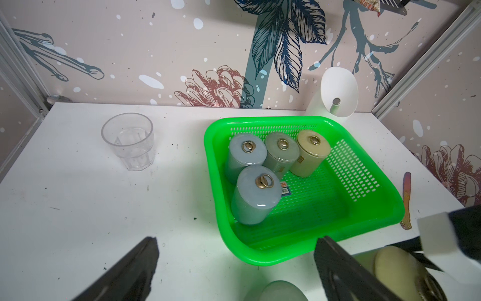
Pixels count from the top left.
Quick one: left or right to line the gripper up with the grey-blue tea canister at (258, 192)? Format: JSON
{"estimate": "right"}
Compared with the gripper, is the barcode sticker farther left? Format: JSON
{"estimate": false}
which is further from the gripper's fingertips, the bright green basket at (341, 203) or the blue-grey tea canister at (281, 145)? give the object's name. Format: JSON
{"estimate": "bright green basket"}
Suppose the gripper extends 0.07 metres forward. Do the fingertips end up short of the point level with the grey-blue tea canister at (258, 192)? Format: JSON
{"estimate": true}
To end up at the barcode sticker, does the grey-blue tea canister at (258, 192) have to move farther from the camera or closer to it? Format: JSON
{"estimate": "farther"}
